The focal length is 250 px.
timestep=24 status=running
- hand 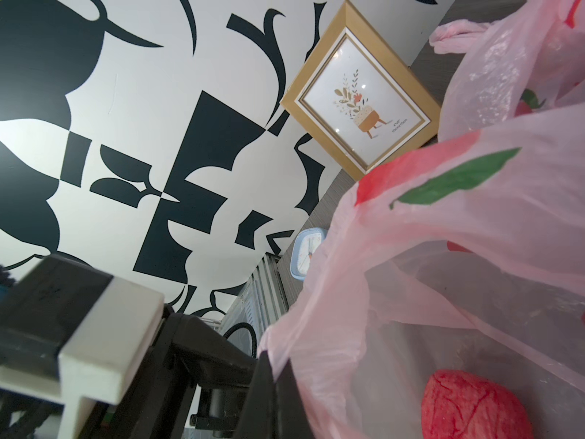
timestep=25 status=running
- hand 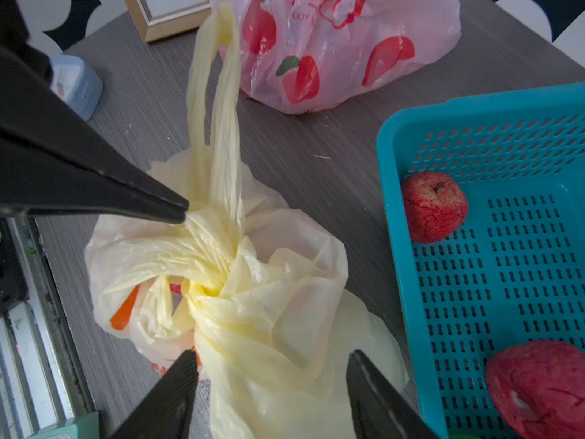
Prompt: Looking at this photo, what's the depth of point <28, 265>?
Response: roughly 30.5 cm

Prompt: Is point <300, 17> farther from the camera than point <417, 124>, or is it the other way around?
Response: point <300, 17>

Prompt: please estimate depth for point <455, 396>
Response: roughly 24.1 cm

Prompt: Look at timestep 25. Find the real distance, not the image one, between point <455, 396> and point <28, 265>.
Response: roughly 52.0 cm

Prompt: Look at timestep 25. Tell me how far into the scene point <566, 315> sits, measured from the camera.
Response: roughly 25.5 cm

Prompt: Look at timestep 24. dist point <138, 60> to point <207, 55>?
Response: roughly 10.8 cm

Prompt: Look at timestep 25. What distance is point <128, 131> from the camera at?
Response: roughly 37.0 cm

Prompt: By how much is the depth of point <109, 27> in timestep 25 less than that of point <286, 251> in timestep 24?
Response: 22.7 cm

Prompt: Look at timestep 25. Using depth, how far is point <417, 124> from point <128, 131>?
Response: roughly 39.7 cm

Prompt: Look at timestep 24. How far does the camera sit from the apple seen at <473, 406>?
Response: roughly 17.8 cm

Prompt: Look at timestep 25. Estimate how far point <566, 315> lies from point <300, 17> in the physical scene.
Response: roughly 38.0 cm

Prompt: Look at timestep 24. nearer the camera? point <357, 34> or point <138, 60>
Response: point <357, 34>

